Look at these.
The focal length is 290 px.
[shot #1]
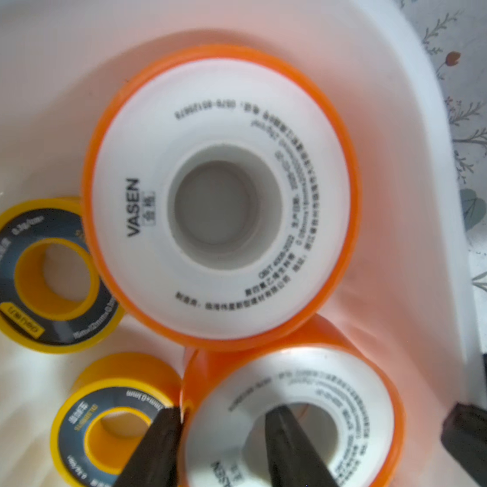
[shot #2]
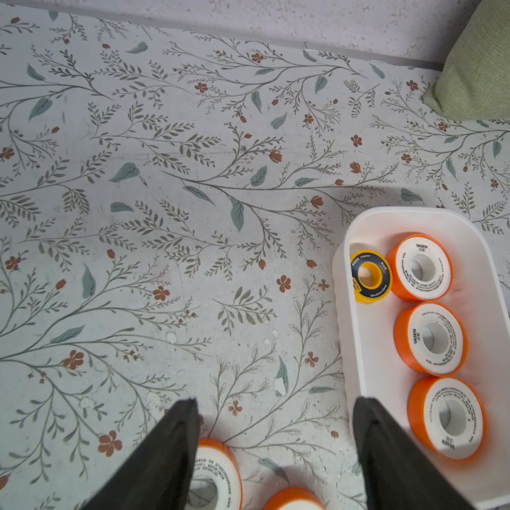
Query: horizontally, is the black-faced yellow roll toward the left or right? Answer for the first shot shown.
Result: Left
